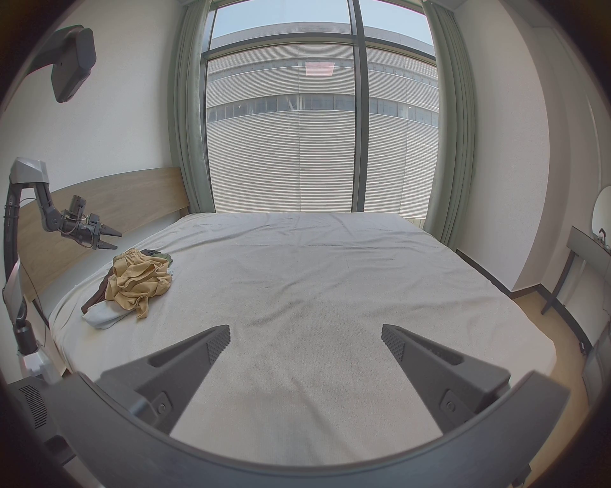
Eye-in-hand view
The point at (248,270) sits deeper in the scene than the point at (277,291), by 10.3 cm.
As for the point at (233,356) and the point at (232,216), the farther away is the point at (232,216).
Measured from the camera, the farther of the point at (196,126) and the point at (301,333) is the point at (196,126).
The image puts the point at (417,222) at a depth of 144.3 cm.
